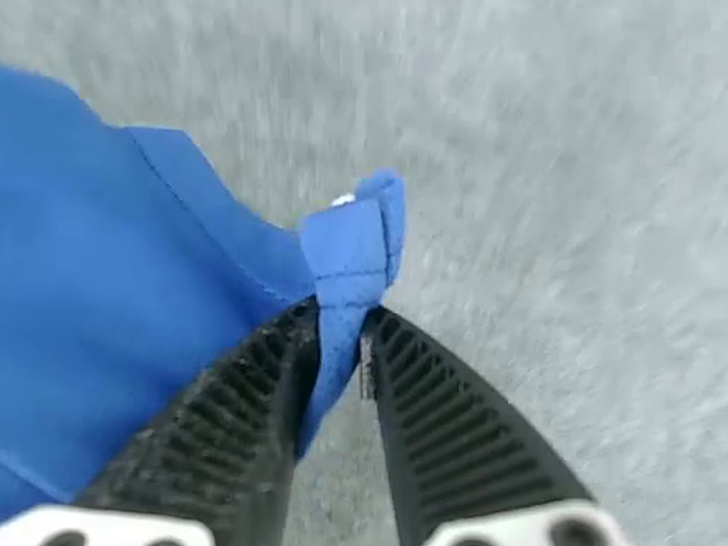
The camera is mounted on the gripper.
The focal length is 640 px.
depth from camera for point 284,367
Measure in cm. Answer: 11
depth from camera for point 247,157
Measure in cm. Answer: 28
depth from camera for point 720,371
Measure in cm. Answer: 35
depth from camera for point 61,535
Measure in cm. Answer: 8
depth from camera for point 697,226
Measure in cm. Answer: 35
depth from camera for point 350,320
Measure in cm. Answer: 13
